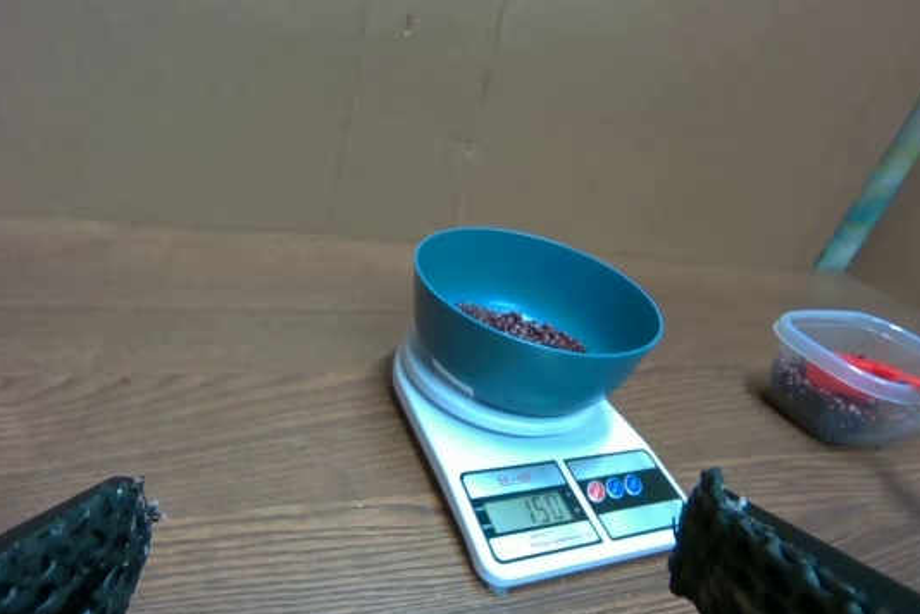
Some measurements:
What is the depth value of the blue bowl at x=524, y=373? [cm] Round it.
roughly 32 centimeters
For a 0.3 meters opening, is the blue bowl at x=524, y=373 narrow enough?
yes
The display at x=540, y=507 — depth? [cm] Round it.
roughly 32 centimeters
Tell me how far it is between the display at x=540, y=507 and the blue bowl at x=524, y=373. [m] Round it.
roughly 0.08 meters
